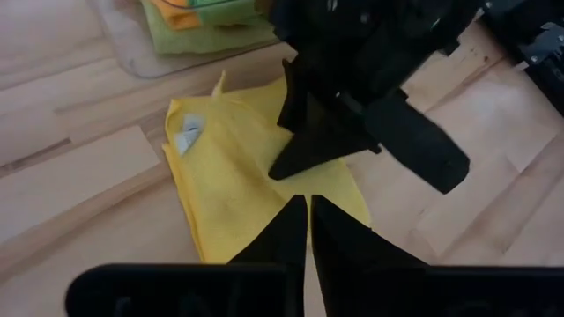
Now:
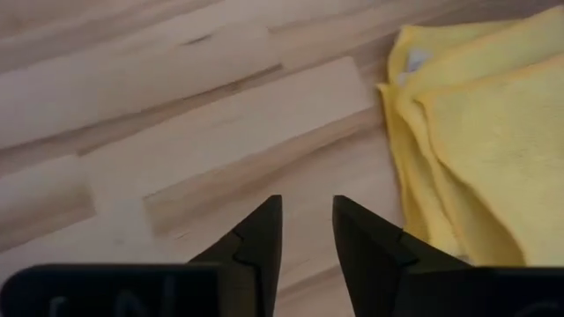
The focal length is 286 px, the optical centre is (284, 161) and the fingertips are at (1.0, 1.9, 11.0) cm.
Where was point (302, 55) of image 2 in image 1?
[90, 129]
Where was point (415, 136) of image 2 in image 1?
[188, 188]
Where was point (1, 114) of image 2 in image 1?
out of view
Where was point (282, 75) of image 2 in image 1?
[68, 149]
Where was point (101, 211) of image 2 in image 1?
out of view
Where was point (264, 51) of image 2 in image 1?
[52, 128]
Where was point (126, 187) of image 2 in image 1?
out of view
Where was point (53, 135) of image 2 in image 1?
out of view
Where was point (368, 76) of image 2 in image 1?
[155, 138]
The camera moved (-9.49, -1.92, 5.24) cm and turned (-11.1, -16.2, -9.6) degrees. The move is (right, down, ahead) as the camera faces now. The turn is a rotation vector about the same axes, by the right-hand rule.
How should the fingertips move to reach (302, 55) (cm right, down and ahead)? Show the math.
In image 1: (90, 129)
Lens distortion: small
Corrected for the turn = (90, 129) rotated by (11.1, 16.2, 9.6) degrees = (196, 56)
Disparity in x = 196 - 302 = -106 px
Pixels from centre = 196 - 284 = -88 px
Depth = (focal length * move right - pixels from centre * move ahead) / disparity = (286 * (-9.49) - (-88) * 5.24) / (-106) = (-2714.14 - (-461.12)) / (-106) = -2253.02 / (-106) = 21.3 cm
Right of the camera = (x - centre x) * depth / focal length = (302 - 284) * 21.3 / 286 = 1.3 cm
Down from the camera = (y - centre y) * depth / focal length = (55 - 161) * 21.3 / 286 = -7.9 cm
From the fingertips = (right, down, depth) - fingertips = (1.3, -7.9, 21.3) - (1.0, 1.9, 11.0) = (0.3, -9.8, 10.3) cm
Between the fingers? no
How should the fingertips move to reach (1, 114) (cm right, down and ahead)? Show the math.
In image 1: out of view, so can't triangulate
Estimated depth ≈ 19.2 cm
Right of the camera ≈ -19.2 cm
Down from the camera ≈ -3.2 cm
From the fingertips = (right, down, depth) - fingertips = (-19.2, -3.2, 19.2) - (1.0, 1.9, 11.0) = (-20.2, -5.1, 8.2) cm
Between the fingers? no
